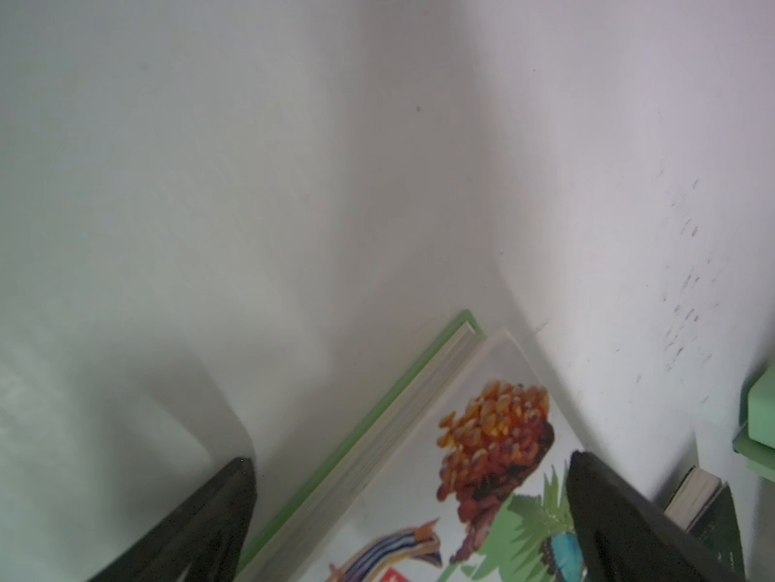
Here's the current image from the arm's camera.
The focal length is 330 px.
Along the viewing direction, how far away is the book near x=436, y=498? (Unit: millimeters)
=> 92
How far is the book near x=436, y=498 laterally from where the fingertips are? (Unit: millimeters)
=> right by 6
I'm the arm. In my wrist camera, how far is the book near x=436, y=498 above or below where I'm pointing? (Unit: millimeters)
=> down by 3
